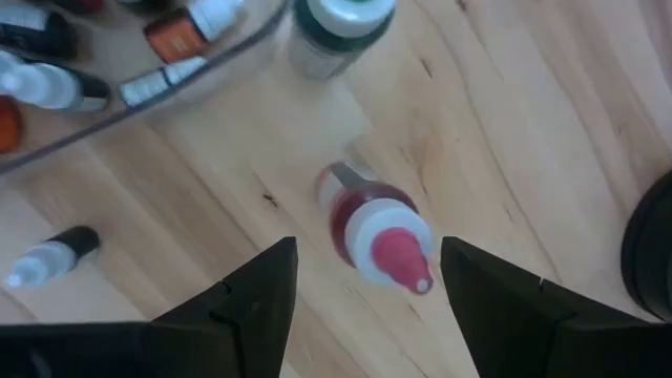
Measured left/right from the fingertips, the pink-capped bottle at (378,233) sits 0.003 m right.
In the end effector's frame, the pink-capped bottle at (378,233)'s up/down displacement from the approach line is 0.004 m up.
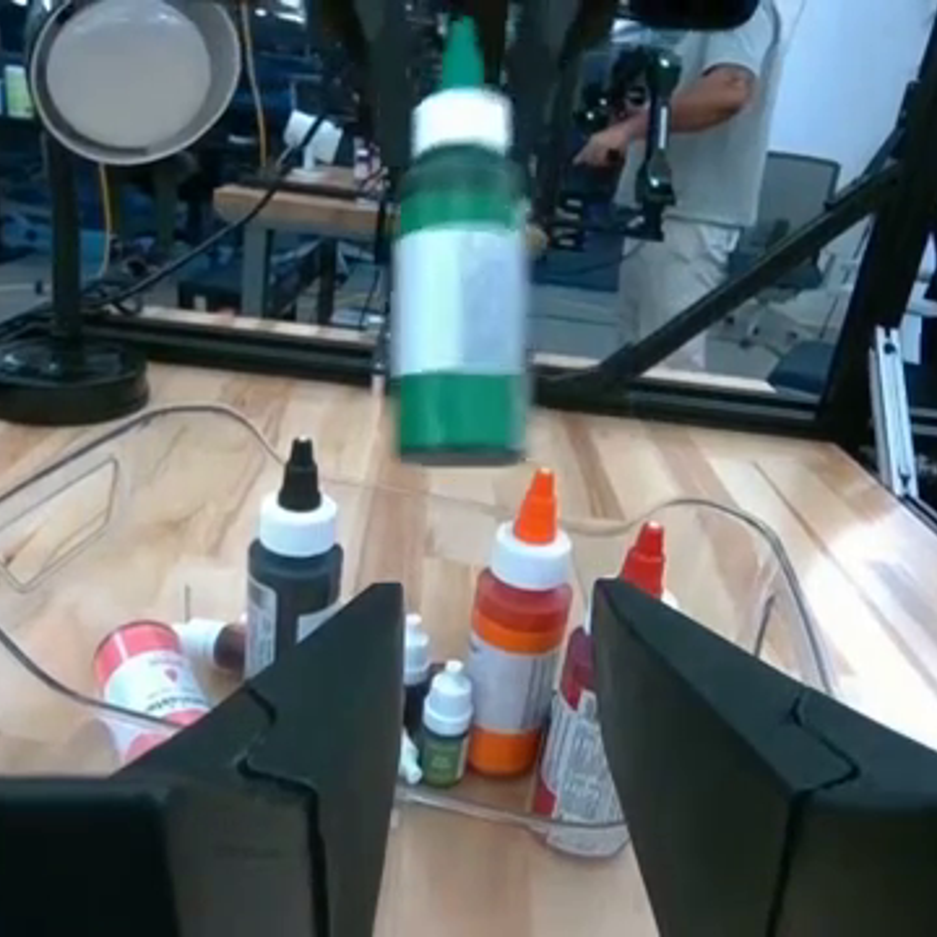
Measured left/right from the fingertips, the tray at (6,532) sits 0.241 m left.
